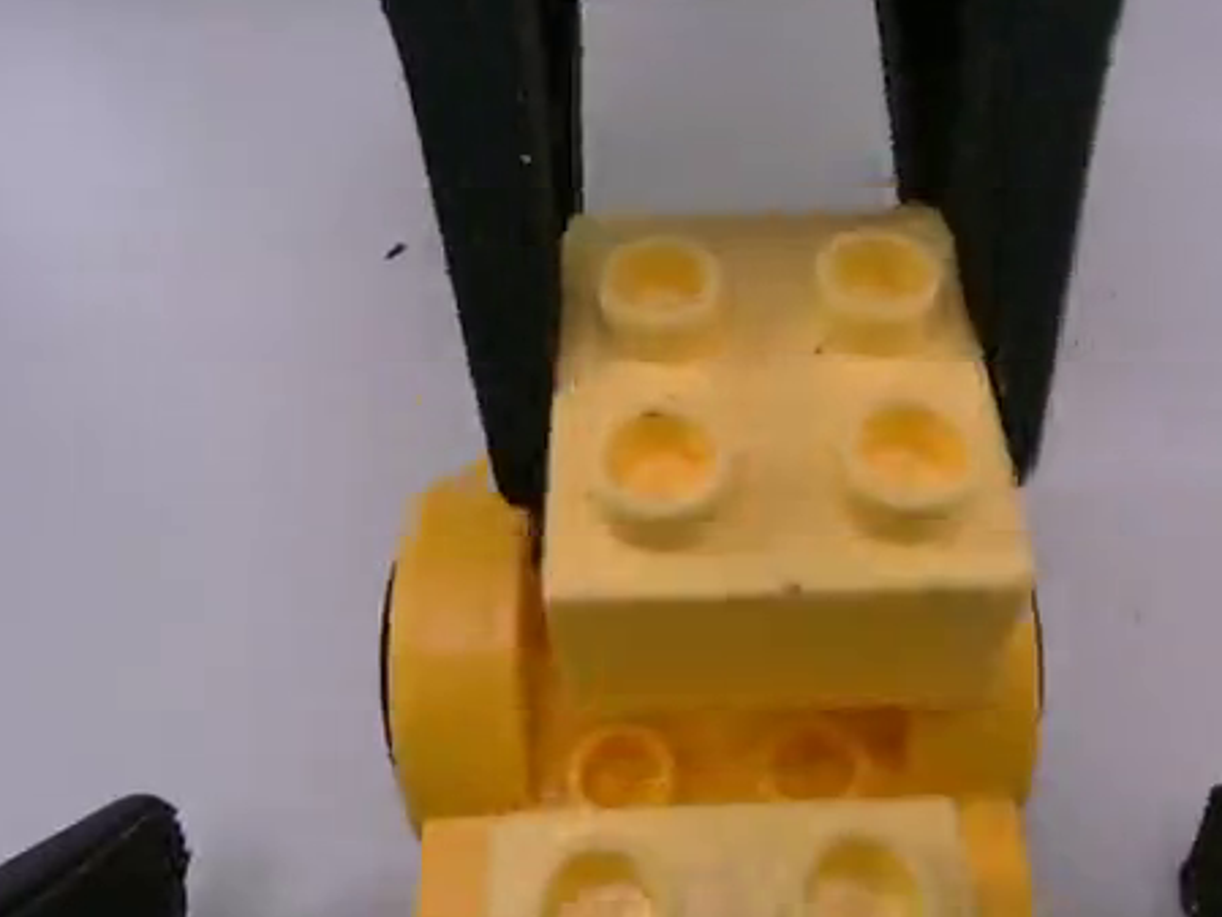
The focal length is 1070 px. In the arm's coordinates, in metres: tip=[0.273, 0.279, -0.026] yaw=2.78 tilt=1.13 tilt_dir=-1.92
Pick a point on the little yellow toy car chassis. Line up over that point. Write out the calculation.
Little yellow toy car chassis: at (461, 654)
Where the gripper would land: (694, 852)
Gap right in the picture ≈ -0.019 m
Gap up in the picture ≈ 0.011 m
Picture right, in the arm's axes = (cos(yaw), sin(yaw)) = (cos(2.78), sin(2.78)) = (-0.935, 0.354)
Picture up, in the arm's axes = (-sin(yaw), cos(yaw)) = (-0.354, -0.935)
Move = gap right * picture right + gap up * picture up = -0.019 * (-0.935, 0.354) + 0.011 * (-0.354, -0.935) = (0.014, -0.017) m
New position = tip + move = (0.273, 0.279) + (0.014, -0.017) = (0.287, 0.262) m
Length of the move = sqrt(0.014^2 + (-0.017)^2) = 0.022 m
Lined up before the move (within 0.02 m)? 0.022 >= 0.02, so no
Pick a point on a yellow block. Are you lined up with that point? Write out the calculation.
Yellow block: at (787, 643)
Where the gripper would land: (694, 852)
Gap right in the picture ≈ 0.007 m
Gap up in the picture ≈ 0.003 m
Picture right, in the arm's axes = (cos(yaw), sin(yaw)) = (cos(2.78), sin(2.78)) = (-0.935, 0.354)
Picture up, in the arm's axes = (-sin(yaw), cos(yaw)) = (-0.354, -0.935)
Move = gap right * picture right + gap up * picture up = 0.007 * (-0.935, 0.354) + 0.003 * (-0.354, -0.935) = (-0.008, 0.000) m
New position = tip + move = (0.273, 0.279) + (-0.008, 0.000) = (0.265, 0.279) m
Length of the move = sqrt((-0.008)^2 + 0.000^2) = 0.008 m
Lined up (within 0.02 m)? 0.008 < 0.02, so yes
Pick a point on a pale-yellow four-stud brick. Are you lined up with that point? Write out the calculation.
Pale-yellow four-stud brick: at (787, 491)
Where the gripper would land: (694, 852)
Gap right in the picture ≈ 0.008 m
Gap up in the picture ≈ 0.010 m
Picture right, in the arm's axes = (cos(yaw), sin(yaw)) = (cos(2.78), sin(2.78)) = (-0.935, 0.354)
Picture up, in the arm's axes = (-sin(yaw), cos(yaw)) = (-0.354, -0.935)
Move = gap right * picture right + gap up * picture up = 0.008 * (-0.935, 0.354) + 0.010 * (-0.354, -0.935) = (-0.011, -0.007) m
New position = tip + move = (0.273, 0.279) + (-0.011, -0.007) = (0.262, 0.272) m
Length of the move = sqrt((-0.011)^2 + (-0.007)^2) = 0.013 m
Lined up (within 0.02 m)? 0.013 < 0.02, so yes
